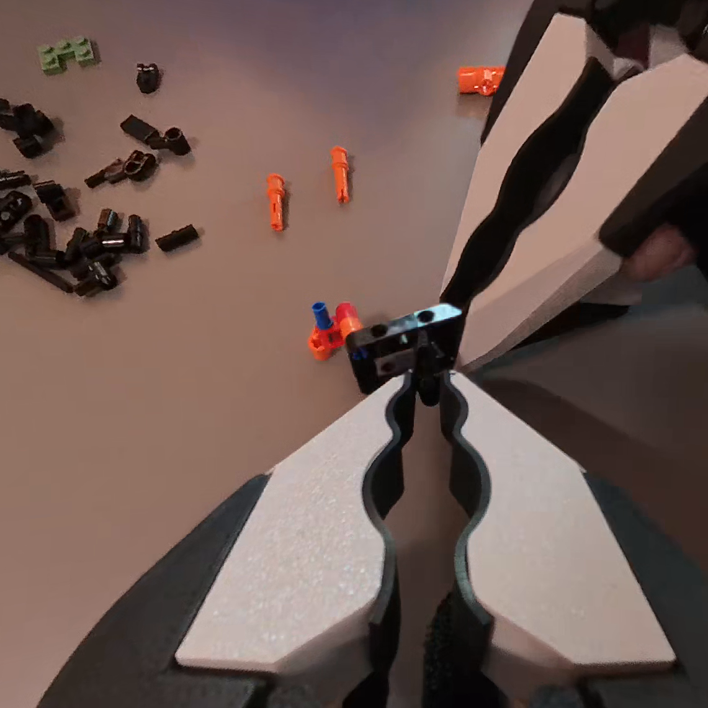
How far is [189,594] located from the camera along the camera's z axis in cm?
7.2

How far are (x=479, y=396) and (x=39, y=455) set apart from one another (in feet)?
0.536

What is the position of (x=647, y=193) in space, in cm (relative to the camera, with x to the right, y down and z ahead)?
(7.0, -3.6, 11.4)

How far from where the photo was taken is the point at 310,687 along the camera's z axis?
6.2 cm

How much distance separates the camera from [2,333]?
221mm

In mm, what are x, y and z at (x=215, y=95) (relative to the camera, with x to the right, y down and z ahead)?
(-60, -116, 270)

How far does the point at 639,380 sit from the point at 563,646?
0.146 meters

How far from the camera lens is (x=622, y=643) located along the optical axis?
5.5 centimetres

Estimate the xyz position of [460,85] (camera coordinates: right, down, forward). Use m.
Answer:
(0.053, -0.120, 0.249)

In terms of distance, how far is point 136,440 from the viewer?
192 millimetres

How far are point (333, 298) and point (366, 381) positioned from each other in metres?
0.048

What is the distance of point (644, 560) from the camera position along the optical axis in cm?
6.6

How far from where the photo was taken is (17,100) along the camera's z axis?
0.282m

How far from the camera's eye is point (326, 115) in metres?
0.256

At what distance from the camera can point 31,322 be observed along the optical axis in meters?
0.222
